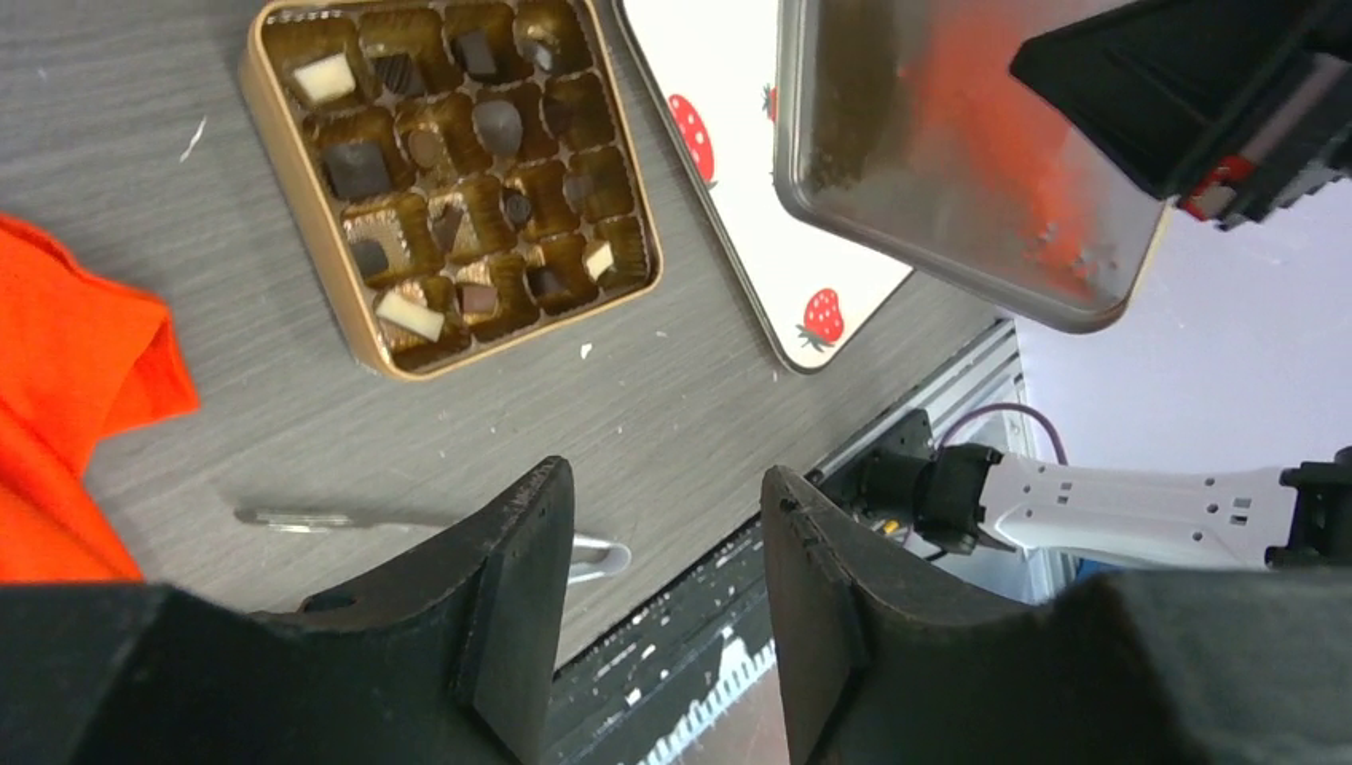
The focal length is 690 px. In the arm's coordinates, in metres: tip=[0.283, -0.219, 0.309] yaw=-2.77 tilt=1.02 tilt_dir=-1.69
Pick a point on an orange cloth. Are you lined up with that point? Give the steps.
Orange cloth: at (96, 381)
Where the gripper would land, going straight down: (347, 410)
Offset right in the image ≈ -0.107 m
Offset up in the image ≈ 0.017 m
Image right, in the arm's axes = (cos(yaw), sin(yaw)) = (cos(-2.77), sin(-2.77)) = (-0.932, -0.363)
Image up, in the arm's axes = (-sin(yaw), cos(yaw)) = (0.363, -0.932)
Move = offset right * image right + offset up * image up = -0.107 * (-0.932, -0.363) + 0.017 * (0.363, -0.932) = (0.106, 0.023) m
Target = tip + move = (0.283, -0.219) + (0.106, 0.023) = (0.389, -0.196) m
Length of the move = sqrt(0.106^2 + 0.023^2) = 0.108 m
Lined up (within 0.02 m)? 0.108 >= 0.02, so no
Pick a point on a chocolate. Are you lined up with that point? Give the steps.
Chocolate: at (354, 160)
Where the gripper would land, going straight down: (347, 410)
Offset right in the image ≈ -0.003 m
Offset up in the image ≈ 0.129 m
Image right, in the arm's axes = (cos(yaw), sin(yaw)) = (cos(-2.77), sin(-2.77)) = (-0.932, -0.363)
Image up, in the arm's axes = (-sin(yaw), cos(yaw)) = (0.363, -0.932)
Move = offset right * image right + offset up * image up = -0.003 * (-0.932, -0.363) + 0.129 * (0.363, -0.932) = (0.050, -0.119) m
Target = tip + move = (0.283, -0.219) + (0.050, -0.119) = (0.333, -0.338) m
Length of the move = sqrt(0.050^2 + (-0.119)^2) = 0.129 m
Lined up (within 0.02 m)? 0.129 >= 0.02, so no
